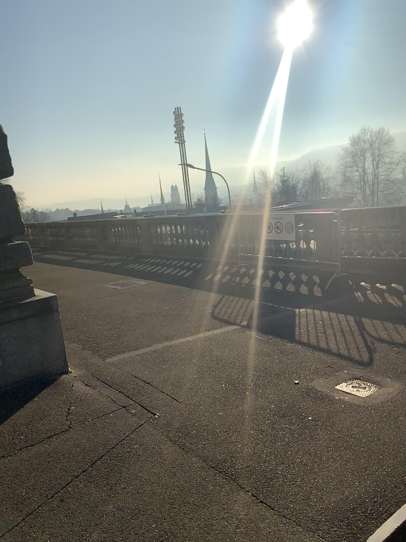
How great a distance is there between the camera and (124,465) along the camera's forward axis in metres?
2.55

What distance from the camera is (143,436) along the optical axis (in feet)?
9.41

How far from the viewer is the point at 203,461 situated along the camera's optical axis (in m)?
2.54

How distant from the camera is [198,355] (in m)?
4.22

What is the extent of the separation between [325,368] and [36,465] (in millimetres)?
2303

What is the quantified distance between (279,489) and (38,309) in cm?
256

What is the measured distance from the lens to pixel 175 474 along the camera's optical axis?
2.44 metres

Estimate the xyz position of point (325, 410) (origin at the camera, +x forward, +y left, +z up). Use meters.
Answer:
(3.01, -0.83, -0.98)

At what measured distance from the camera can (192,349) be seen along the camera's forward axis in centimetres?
442

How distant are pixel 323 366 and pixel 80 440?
6.68 feet

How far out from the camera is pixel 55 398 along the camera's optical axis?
3.47m

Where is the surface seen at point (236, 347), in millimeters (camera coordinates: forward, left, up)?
(4406, -343, -809)

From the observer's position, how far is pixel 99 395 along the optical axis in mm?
3480

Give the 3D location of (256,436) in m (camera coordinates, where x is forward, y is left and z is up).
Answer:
(2.77, -0.33, -1.06)

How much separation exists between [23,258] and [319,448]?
2.82 meters

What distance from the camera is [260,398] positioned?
3.27 metres

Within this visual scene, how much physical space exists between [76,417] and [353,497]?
6.27 feet
